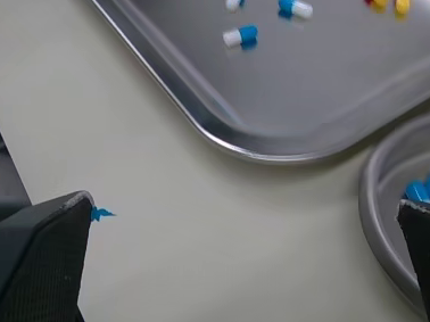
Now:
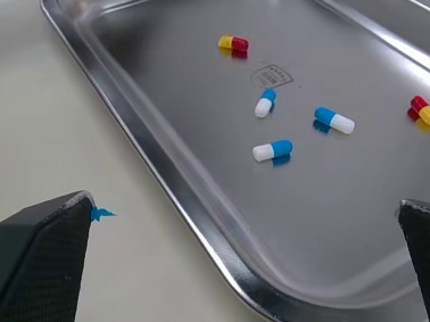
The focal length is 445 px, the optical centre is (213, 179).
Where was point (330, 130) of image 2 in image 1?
[292, 16]
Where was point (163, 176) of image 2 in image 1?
[146, 57]
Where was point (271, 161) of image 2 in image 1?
[240, 45]
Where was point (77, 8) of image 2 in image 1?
out of view
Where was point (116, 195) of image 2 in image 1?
[111, 82]
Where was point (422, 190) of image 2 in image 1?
[368, 59]
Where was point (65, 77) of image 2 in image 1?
out of view
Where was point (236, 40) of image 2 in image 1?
out of view
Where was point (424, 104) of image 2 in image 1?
out of view
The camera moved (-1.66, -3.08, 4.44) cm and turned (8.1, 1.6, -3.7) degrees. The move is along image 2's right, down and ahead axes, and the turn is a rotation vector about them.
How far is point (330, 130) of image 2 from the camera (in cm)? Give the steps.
In image 1: (292, 16)
Lens distortion: small
With the camera's turn undone = (292, 16) rotated by (-8.1, -1.6, 3.7) degrees = (284, 90)
Shift in x = 284 − 330 = -46 px
Pixels from centre = 284 − 213 = 71 px
Depth = (focal length × move right − pixels from centre × move ahead) ÷ shift = (445 × (-1.66) − 71 × 4.44) ÷ (-46) = (-738.7 − 315.24) ÷ (-46) = -1053.94 ÷ (-46) = 22.9 cm
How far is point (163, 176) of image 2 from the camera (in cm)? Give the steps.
In image 1: (146, 57)
Lens distortion: small
With the camera's turn undone = (146, 57) rotated by (-8.1, -1.6, 3.7) degrees = (141, 118)
Shift in y = 118 − 176 = -58 px
Pixels from centre = 118 − 179 = -61 px
Depth = (focal length × move down − pixels from centre × move ahead) ÷ shift = (445 × (-3.08) − (-61) × 4.44) ÷ (-58) = (-1370.6 − (-270.84)) ÷ (-58) = -1099.76 ÷ (-58) = 19.0 cm
